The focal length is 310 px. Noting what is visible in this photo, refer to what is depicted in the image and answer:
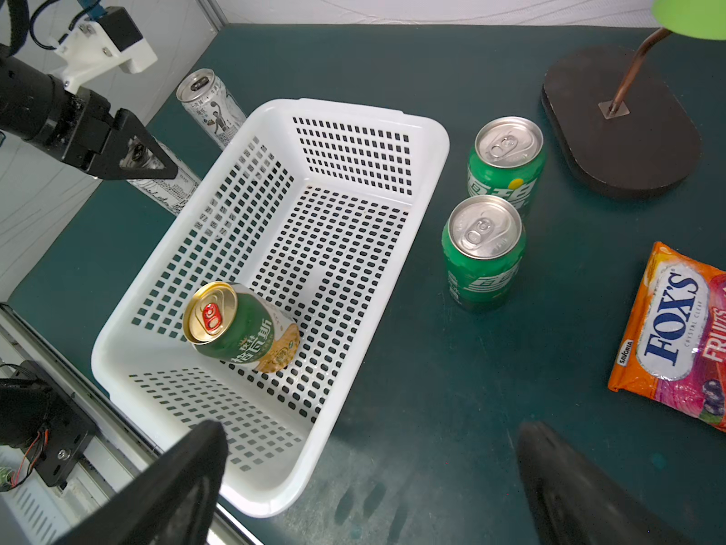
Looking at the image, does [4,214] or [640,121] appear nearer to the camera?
[640,121]

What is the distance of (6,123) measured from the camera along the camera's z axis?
0.853 ft

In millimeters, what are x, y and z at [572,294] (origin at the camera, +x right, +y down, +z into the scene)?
(216, 22, 315)

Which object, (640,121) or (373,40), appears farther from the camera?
(373,40)

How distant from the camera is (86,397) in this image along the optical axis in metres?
0.415

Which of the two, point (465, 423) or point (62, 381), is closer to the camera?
point (465, 423)

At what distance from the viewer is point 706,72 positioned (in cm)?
37.6

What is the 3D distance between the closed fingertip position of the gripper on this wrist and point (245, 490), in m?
0.181

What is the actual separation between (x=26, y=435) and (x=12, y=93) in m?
0.381

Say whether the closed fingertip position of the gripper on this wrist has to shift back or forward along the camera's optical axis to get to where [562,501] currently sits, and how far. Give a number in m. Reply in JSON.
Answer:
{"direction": "back", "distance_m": 0.020}

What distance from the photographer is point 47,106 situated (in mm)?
269

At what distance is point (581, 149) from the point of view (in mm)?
359

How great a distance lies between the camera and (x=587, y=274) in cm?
31.9

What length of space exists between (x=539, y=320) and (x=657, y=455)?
0.128m

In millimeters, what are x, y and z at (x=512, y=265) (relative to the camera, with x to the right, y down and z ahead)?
(123, -5, 253)

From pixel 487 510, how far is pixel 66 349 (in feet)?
1.950

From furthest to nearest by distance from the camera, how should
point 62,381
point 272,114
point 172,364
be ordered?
point 62,381
point 272,114
point 172,364

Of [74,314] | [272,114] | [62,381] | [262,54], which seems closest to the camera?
[272,114]

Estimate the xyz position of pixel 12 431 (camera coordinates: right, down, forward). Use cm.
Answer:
(-42.8, 18.1, 37.6)

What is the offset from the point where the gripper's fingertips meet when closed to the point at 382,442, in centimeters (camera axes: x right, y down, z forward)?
(1.9, 10.8, 21.0)

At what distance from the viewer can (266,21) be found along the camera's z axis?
2.359 ft

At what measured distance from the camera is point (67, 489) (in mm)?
371

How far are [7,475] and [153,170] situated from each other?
0.398 meters

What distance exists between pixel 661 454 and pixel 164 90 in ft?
3.185

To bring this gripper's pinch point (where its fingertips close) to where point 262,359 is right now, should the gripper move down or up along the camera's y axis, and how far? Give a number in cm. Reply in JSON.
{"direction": "down", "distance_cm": 3.2}

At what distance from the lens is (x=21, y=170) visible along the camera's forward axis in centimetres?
52.8

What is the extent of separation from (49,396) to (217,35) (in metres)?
0.792
